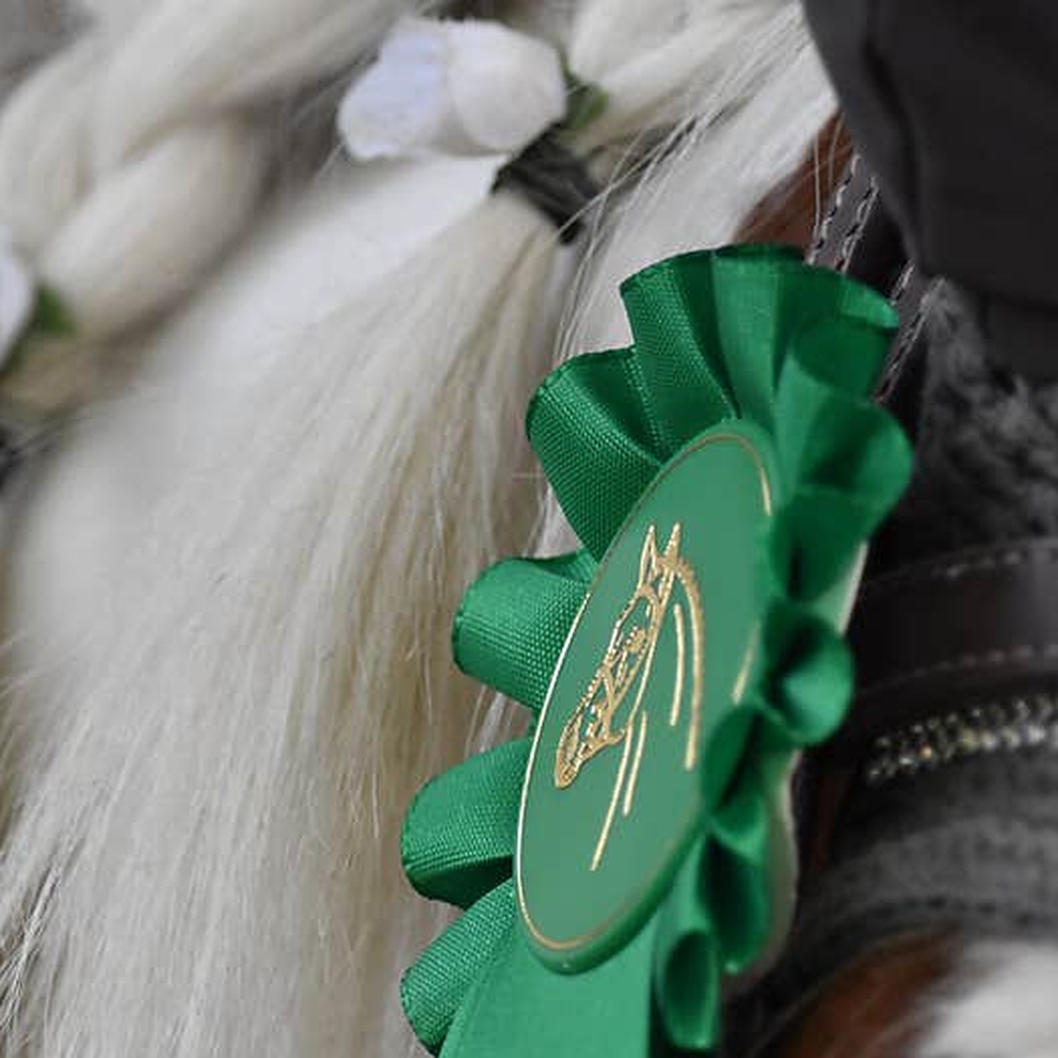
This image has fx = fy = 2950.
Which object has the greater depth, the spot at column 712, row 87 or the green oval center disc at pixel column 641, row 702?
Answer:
the spot at column 712, row 87
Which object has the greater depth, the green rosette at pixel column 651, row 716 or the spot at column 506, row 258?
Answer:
the spot at column 506, row 258
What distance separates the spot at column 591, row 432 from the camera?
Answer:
30.9 cm
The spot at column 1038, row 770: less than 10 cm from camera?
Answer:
no
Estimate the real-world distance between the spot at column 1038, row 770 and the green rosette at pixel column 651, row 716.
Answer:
3.9 cm
